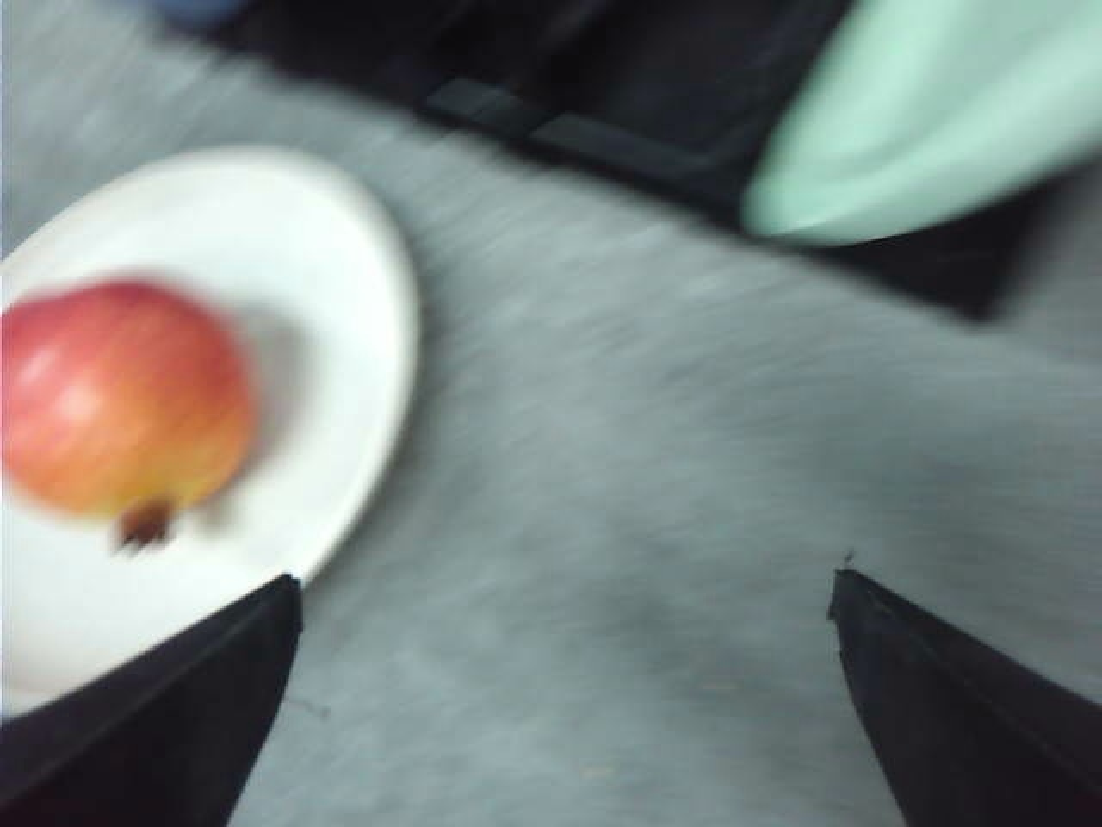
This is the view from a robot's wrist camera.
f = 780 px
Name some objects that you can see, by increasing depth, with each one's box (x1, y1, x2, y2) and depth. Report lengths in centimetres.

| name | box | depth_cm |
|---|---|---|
| light green plastic object | [744, 0, 1102, 245] | 19.8 |
| white plate | [0, 148, 418, 715] | 29.9 |

